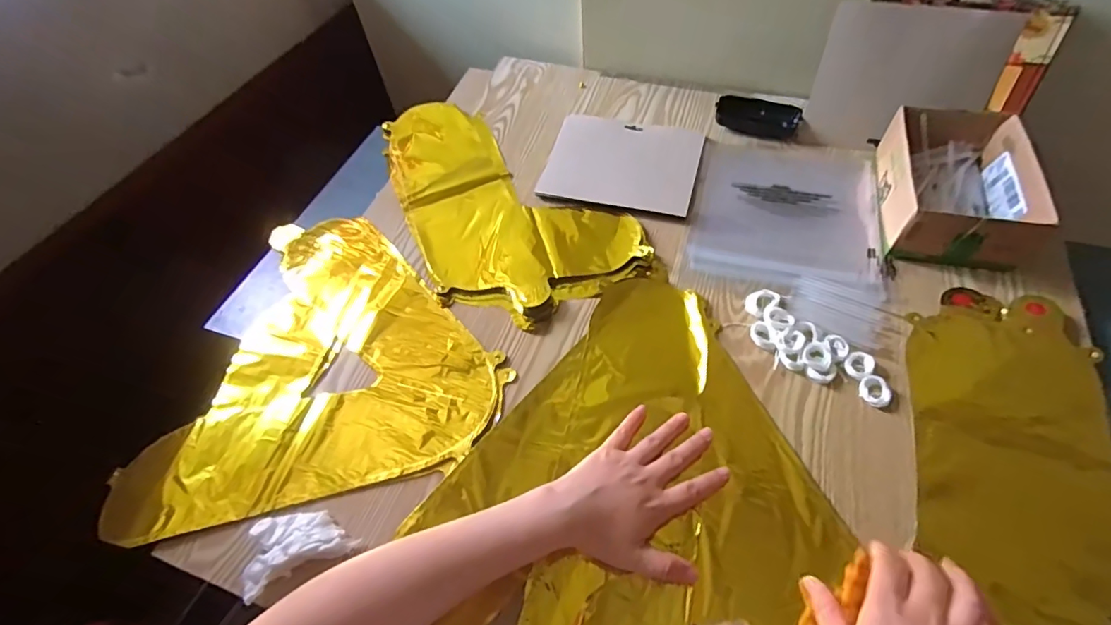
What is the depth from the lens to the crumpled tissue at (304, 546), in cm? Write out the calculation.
Edge pixels: (242, 600), (361, 539)
Physical span across the view: about 10.9 cm
Span in the image = sqrt((361 - 242)^2 + (600 - 539)^2) = 134 px
Focal length: about 520 px
Depth = focal length * physical span / span in the image = 520 * 10.9 / 134 = 42.3 cm
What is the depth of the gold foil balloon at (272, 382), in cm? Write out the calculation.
Edge pixels: (356, 219), (138, 546)
Physical span across the view: about 42.5 cm
Span in the image = sqrt((356 - 138)^2 + (546 - 219)^2) = 393 px
Depth = focal length * physical span / span in the image = 520 * 42.5 / 393 = 56.2 cm
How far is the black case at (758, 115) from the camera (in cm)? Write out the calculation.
Edge pixels: (715, 109), (799, 126)
Physical span across the view: about 11.7 cm
Span in the image = sqrt((799 - 715)^2 + (126 - 109)^2) = 86 px
Depth = focal length * physical span / span in the image = 520 * 11.7 / 86 = 70.7 cm
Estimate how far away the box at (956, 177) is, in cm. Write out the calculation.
Edge pixels: (876, 187), (1049, 188)
Physical span across the view: about 19.2 cm
Span in the image = sqrt((1049 - 876)^2 + (188 - 187)^2) = 173 px
Depth = focal length * physical span / span in the image = 520 * 19.2 / 173 = 57.7 cm
